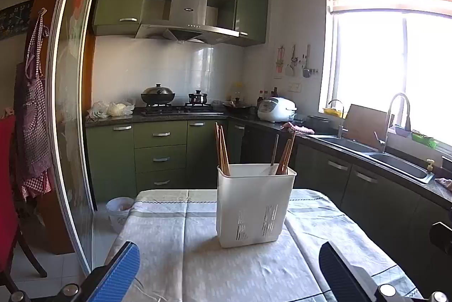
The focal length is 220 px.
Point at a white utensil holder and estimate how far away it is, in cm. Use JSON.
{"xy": [253, 205], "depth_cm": 39.8}
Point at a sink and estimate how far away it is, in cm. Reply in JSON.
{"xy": [398, 160], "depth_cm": 103.5}
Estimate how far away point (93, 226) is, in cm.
146.8
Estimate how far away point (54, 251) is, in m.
1.12
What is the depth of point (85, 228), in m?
1.17
